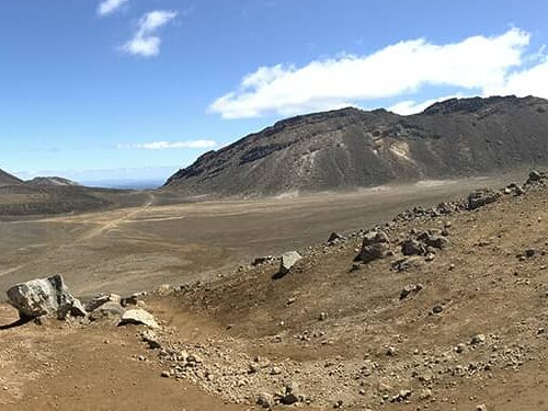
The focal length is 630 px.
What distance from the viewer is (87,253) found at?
54.7 meters

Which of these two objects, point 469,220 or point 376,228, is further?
point 376,228

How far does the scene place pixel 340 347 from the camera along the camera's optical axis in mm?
13988

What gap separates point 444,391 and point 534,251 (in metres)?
5.88

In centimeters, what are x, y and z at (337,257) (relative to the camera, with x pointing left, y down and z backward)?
(-173, 150, -1938)

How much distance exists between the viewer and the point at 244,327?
55.1 ft

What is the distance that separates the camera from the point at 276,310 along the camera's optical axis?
17149 millimetres

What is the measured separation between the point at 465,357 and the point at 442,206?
1359 centimetres

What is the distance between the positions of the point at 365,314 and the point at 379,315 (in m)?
0.39

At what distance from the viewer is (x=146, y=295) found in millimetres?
22182

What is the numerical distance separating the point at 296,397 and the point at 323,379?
38.5 inches

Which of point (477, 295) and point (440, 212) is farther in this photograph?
point (440, 212)

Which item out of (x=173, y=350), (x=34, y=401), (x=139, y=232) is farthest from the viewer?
(x=139, y=232)

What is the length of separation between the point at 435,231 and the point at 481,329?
6.28 m

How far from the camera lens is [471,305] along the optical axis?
14089 mm

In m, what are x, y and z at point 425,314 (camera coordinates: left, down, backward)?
(-3.09, 2.29, -14.41)

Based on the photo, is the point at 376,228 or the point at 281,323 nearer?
the point at 281,323

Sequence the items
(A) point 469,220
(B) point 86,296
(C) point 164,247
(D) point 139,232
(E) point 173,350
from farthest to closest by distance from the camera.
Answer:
1. (D) point 139,232
2. (C) point 164,247
3. (B) point 86,296
4. (A) point 469,220
5. (E) point 173,350

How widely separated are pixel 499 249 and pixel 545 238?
102 cm

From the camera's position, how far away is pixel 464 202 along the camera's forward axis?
81.1ft

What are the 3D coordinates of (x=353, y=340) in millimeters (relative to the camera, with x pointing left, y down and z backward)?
(-1598, 2869, -14221)

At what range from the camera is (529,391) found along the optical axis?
33.8 ft

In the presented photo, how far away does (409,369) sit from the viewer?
12.2 meters
